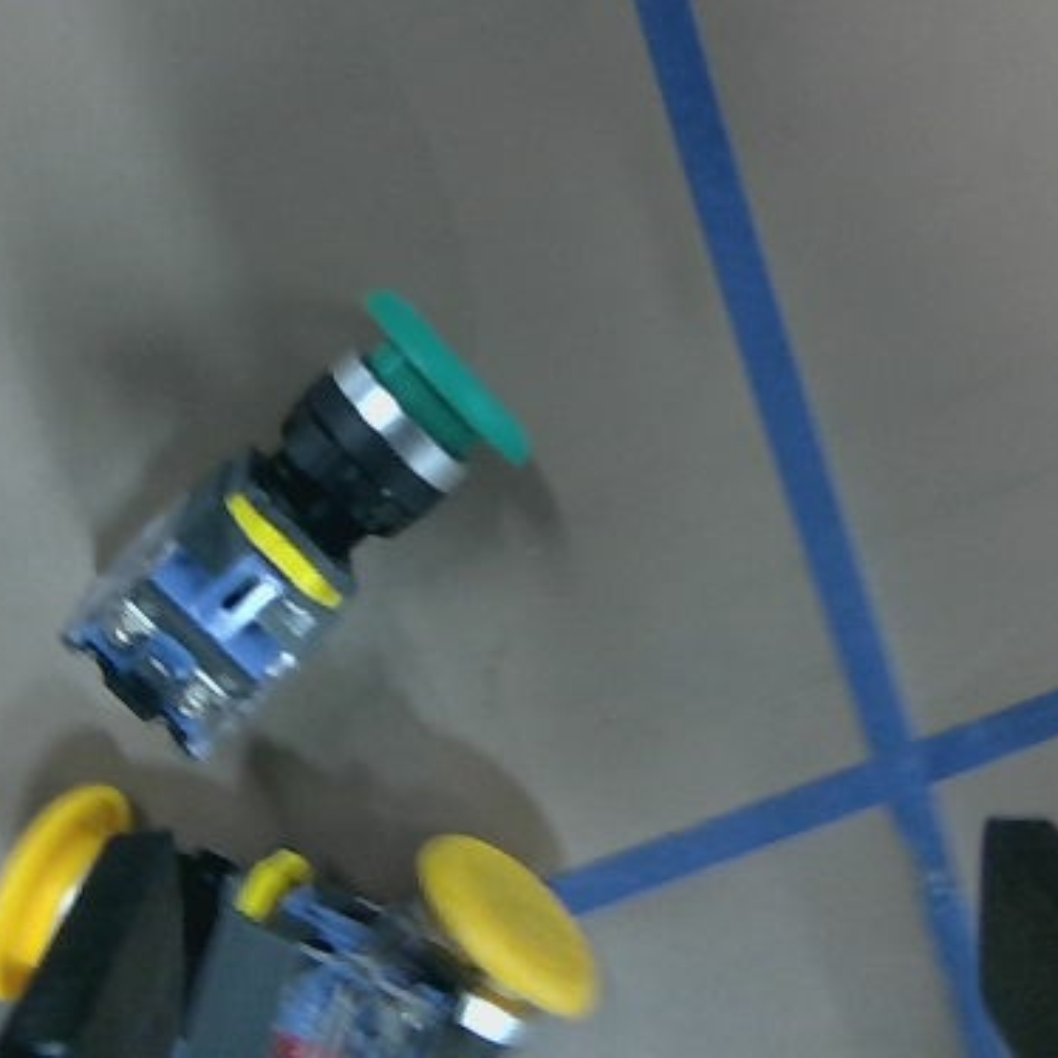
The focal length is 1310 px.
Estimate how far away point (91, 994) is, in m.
0.114
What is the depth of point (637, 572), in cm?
25.6
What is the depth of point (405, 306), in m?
0.229
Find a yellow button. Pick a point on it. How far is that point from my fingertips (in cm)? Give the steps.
Where the fingertips would meet: pixel (567, 855), depth ≈ 16.0 cm
Yellow button: pixel (493, 903), depth ≈ 23.2 cm
Ahead = object depth - fingertip depth = 23.2 - 16.0 = 7.2 cm
Right of the fingertips ≈ -0.8 cm
Down from the fingertips ≈ 3.4 cm
Total distance = √(ahead² + right² + down²) = √(7.2² + (-0.8)² + 3.4²) = 8.0 cm
